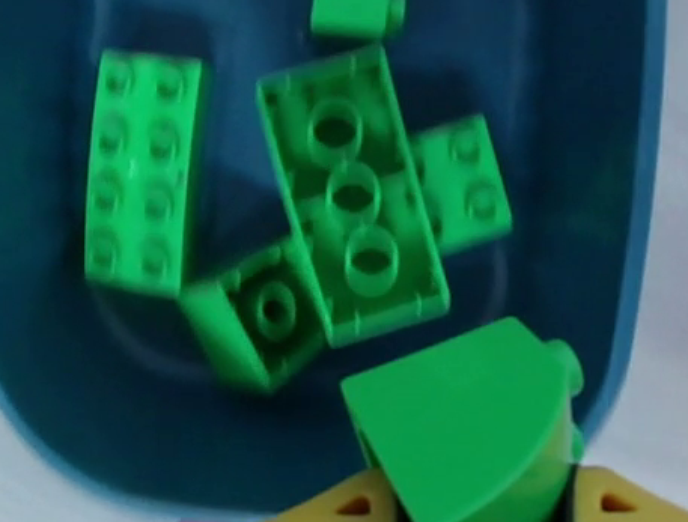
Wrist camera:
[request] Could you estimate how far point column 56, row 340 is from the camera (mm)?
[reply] Approx. 170 millimeters.
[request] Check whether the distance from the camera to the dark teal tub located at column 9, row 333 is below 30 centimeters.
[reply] Yes.
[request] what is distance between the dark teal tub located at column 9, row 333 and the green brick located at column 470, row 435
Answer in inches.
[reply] Approx. 5.0 inches.
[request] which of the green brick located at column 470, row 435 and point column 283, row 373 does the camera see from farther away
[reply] Point column 283, row 373.
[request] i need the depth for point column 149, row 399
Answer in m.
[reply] Approx. 0.183 meters.
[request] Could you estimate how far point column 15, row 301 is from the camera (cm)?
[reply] Approx. 15.2 centimeters.
